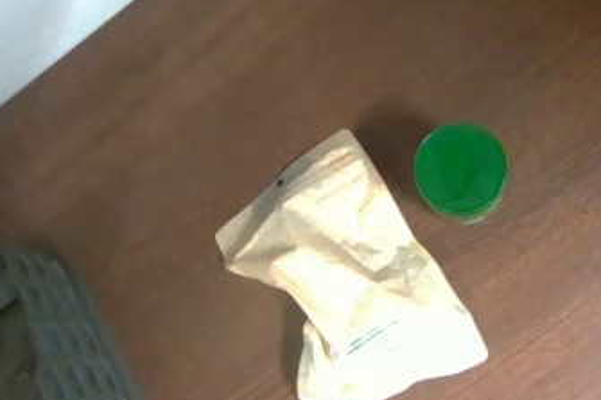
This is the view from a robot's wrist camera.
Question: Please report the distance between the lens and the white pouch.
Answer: 469 mm

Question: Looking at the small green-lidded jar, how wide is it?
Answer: 64 mm

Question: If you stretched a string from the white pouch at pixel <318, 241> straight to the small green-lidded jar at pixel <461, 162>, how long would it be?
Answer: 135 mm

